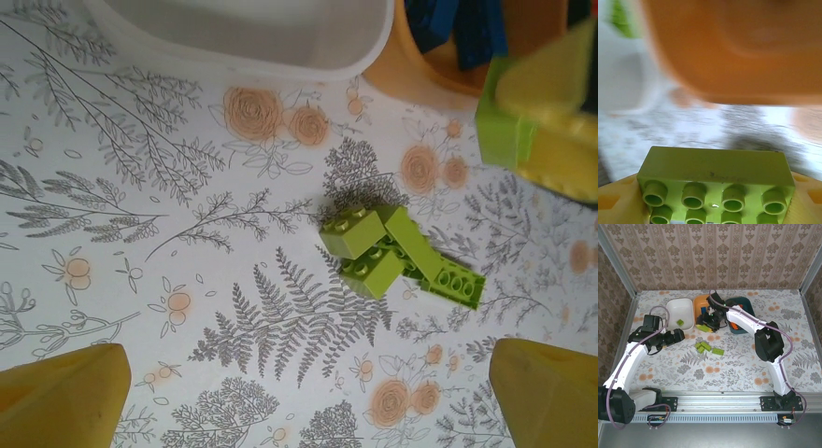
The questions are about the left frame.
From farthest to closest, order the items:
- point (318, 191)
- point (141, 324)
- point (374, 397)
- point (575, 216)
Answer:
point (575, 216), point (374, 397), point (318, 191), point (141, 324)

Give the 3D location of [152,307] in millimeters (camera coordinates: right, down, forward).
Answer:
(-89, 49, 215)

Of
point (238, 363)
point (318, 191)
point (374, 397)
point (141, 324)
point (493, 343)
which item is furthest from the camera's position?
point (493, 343)

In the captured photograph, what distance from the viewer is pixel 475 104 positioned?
0.817 feet

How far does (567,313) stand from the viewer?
40.8cm

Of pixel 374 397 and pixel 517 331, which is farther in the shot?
pixel 517 331

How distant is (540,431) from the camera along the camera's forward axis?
7.6 centimetres

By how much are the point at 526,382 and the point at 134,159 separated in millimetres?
207

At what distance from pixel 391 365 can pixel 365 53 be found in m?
0.235

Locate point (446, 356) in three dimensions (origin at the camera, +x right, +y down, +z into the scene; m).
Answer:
(0.129, 0.118, 0.324)

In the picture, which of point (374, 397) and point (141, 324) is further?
point (374, 397)

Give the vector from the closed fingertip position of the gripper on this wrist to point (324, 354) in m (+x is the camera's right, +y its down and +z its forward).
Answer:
(0.015, 0.061, 0.175)

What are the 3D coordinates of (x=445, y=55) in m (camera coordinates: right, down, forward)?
(0.120, -0.142, 0.303)

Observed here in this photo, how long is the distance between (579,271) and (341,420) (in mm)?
334

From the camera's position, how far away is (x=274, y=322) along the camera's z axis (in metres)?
0.250

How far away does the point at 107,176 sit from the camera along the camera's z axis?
0.661 feet

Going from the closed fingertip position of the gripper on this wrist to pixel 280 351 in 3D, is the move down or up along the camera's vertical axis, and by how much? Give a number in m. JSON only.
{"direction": "down", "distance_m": 0.054}

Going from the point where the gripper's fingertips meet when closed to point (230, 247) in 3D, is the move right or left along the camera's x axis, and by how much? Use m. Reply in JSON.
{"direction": "left", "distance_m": 0.048}

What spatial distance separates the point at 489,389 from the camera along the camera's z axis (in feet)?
1.159

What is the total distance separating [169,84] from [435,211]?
228 millimetres

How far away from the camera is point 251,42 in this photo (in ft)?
0.760

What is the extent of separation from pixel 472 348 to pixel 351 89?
260 mm

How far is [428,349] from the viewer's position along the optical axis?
315 millimetres

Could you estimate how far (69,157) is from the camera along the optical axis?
19.3 cm

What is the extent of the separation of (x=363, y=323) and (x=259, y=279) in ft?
0.309

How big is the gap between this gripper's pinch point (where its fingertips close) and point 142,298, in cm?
15.2

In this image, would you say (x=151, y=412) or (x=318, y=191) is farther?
(x=318, y=191)
